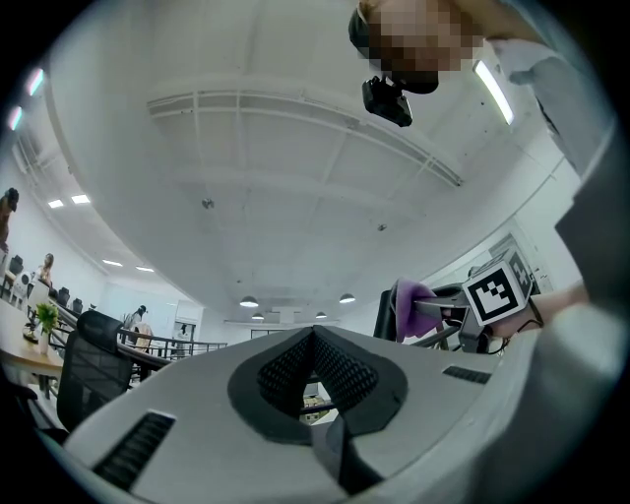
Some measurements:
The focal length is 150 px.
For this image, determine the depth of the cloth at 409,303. 24.6 centimeters.
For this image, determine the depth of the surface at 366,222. 347.4 centimeters.
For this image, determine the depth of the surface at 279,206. 289.6 centimeters.
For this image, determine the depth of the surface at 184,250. 268.5 centimeters.
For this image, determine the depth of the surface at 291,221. 328.6 centimeters.
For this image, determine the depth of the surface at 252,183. 240.0 centimeters.
